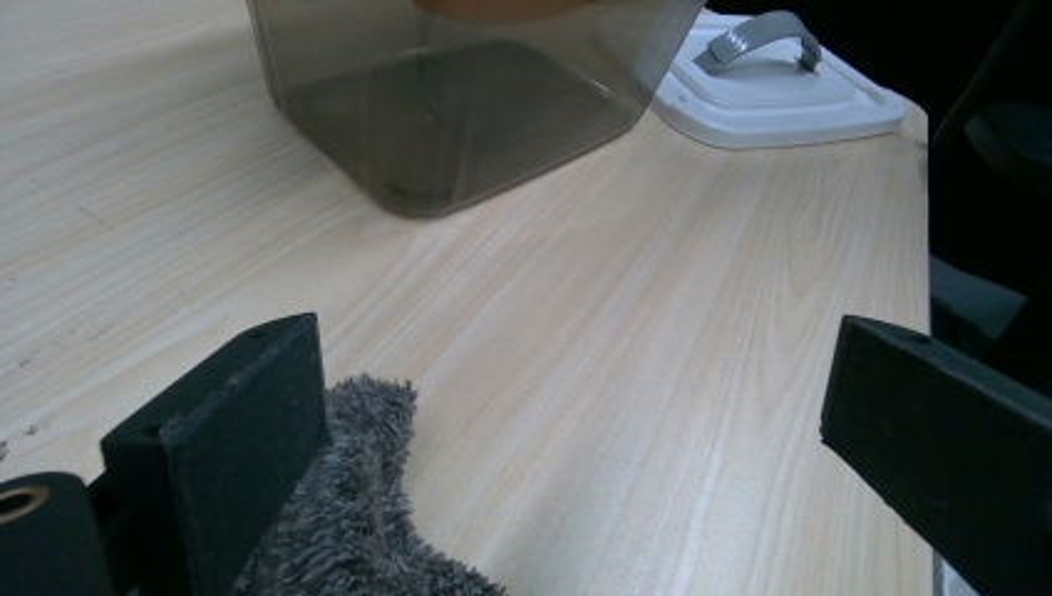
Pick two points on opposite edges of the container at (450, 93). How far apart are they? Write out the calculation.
True span ≈ 20.3 cm
Opposite edges: (279, 108), (646, 108)
Span in pixels = 646 - 279 = 367 px
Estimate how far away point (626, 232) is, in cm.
27.1
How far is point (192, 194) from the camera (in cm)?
22.4
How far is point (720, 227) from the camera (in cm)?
29.3
